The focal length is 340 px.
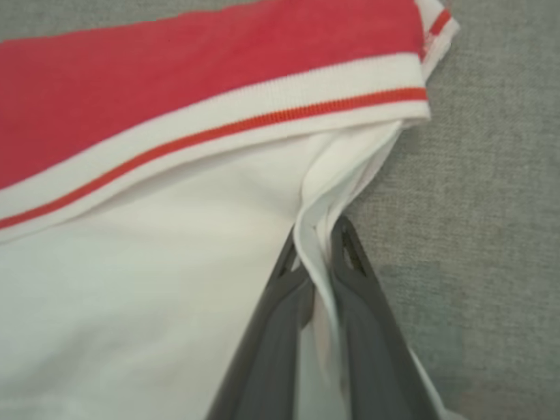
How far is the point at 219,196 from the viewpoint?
10.3 centimetres

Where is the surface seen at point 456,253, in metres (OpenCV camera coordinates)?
(0.053, 0.013, 0.097)

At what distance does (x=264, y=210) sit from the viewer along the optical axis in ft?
0.331

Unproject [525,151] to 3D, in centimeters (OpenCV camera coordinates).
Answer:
(7.6, -1.8, 9.6)

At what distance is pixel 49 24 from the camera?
0.139 metres

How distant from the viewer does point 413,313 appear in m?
0.097

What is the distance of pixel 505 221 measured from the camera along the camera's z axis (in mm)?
95

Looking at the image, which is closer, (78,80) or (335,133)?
(335,133)

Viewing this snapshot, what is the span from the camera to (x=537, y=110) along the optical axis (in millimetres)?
97

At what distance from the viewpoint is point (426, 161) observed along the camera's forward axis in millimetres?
101

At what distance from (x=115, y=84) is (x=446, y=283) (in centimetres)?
12.6

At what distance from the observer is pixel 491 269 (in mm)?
94

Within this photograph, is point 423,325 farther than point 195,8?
No

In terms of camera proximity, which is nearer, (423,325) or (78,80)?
(423,325)

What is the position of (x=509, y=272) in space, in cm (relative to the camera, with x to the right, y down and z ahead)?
(6.8, 1.9, 9.3)

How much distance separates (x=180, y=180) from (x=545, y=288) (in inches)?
4.46

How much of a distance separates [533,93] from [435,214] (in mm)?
51

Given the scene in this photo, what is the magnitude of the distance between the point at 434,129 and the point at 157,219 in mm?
92

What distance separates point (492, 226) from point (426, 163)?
27mm

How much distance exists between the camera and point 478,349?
0.093m

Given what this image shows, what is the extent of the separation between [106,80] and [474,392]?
0.504 ft
